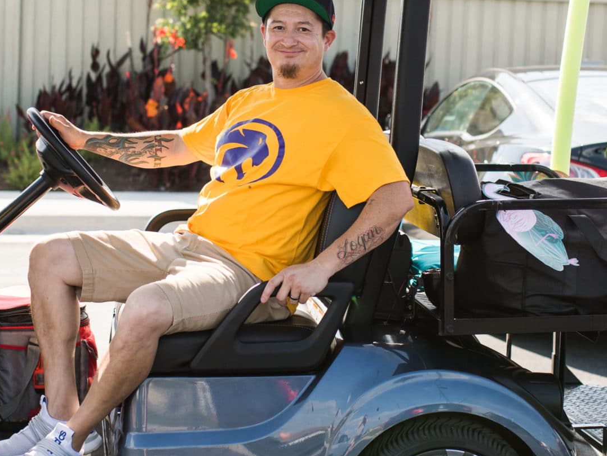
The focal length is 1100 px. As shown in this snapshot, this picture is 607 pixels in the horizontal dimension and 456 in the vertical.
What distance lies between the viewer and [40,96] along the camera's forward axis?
1122 centimetres

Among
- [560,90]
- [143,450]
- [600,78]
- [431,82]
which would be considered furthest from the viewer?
[431,82]

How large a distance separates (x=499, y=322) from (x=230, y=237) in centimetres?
80

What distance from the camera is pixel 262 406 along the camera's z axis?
2954 mm

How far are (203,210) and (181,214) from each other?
0.44 m

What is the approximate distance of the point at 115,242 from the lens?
10.6ft

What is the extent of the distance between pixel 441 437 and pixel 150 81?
875cm

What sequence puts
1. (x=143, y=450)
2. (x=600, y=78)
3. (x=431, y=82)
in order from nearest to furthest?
1. (x=143, y=450)
2. (x=600, y=78)
3. (x=431, y=82)

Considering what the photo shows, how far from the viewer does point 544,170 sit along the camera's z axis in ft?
13.0

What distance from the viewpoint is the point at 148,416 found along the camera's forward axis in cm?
291

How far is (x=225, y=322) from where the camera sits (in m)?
2.94

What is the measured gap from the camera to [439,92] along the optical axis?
41.2 ft

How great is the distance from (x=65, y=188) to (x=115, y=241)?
253 mm

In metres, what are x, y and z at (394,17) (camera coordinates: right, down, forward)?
(1.03, -2.39, 12.54)

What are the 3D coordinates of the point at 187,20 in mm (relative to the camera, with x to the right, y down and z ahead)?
(-1254, -2258, 11823)

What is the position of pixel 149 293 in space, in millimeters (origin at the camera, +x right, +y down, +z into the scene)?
(-412, 176, 2937)

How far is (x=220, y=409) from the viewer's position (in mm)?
2936

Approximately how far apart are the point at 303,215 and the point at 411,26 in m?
0.62

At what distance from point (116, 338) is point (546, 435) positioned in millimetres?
1175

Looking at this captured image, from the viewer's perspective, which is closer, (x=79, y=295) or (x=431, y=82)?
(x=79, y=295)

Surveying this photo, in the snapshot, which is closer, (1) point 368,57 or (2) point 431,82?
(1) point 368,57

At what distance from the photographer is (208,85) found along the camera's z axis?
11319 millimetres

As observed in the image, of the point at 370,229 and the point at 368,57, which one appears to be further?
the point at 368,57
